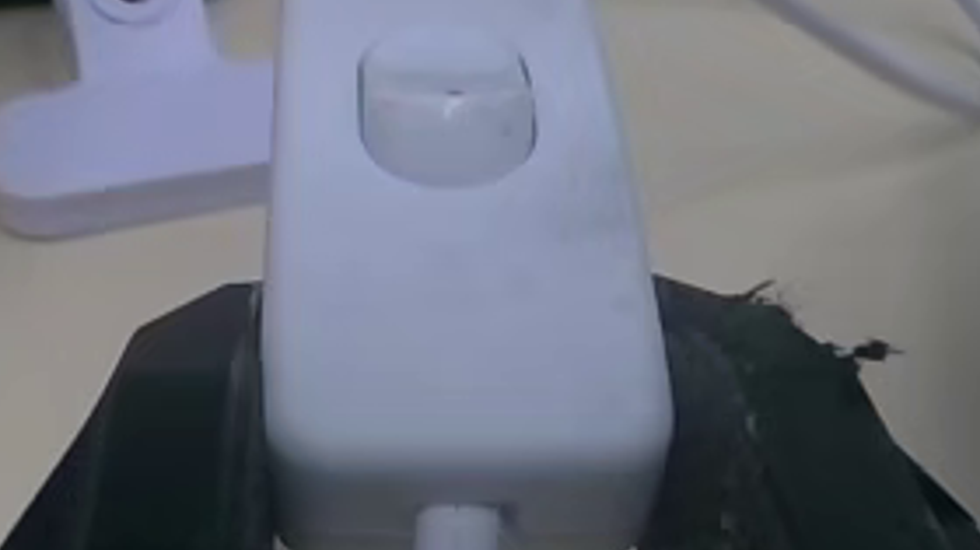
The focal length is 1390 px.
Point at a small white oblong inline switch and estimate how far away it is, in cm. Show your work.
Location: (449, 120)
Edges: (360, 112), (535, 101)
Apparent size = sqrt((535 - 360)^2 + (112 - 101)^2) = 175 px
Physical size ≈ 1.2 cm
Depth = focal length * physical size / apparent size = 1390 * 1.2 / 175 = 9.5 cm
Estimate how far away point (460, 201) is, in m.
0.088
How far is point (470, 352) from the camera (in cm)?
8.0
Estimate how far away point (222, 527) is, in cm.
6.8
